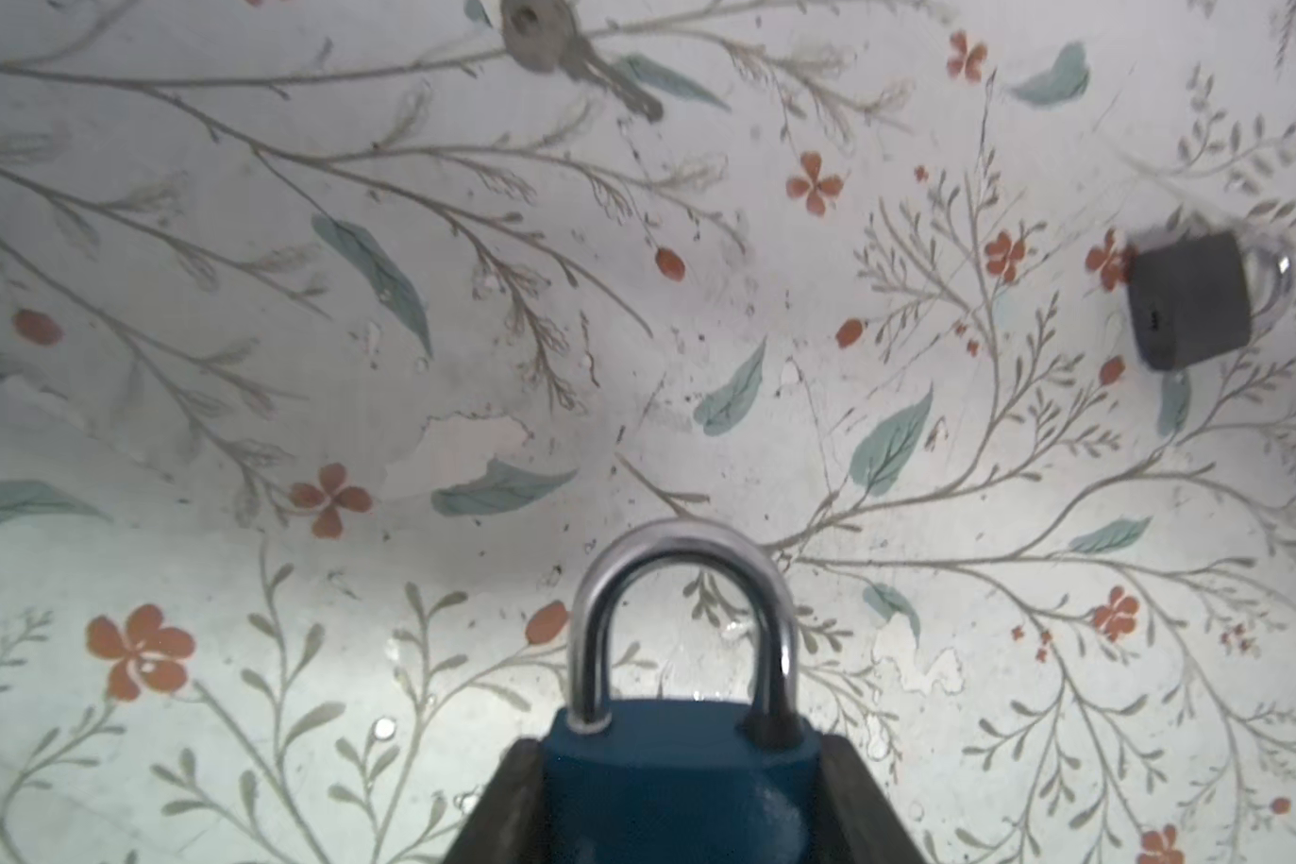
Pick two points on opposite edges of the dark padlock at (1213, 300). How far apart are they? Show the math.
Real size ≈ 3.1 cm
Endpoints: (1197, 237), (1226, 351)
Apparent size = √((1226 − 1197)² + (351 − 237)²) = 118 px
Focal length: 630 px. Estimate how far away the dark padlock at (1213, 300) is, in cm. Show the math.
Depth = focal length × real size / apparent size = 630 × 3.1 / 118 = 16.6 cm
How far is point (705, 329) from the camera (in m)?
0.155
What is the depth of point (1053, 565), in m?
0.181
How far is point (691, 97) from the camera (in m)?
0.152
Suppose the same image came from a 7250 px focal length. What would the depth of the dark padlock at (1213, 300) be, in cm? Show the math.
Depth = focal length × real size / apparent size = 7250 × 3.1 / 118 = 190.5 cm
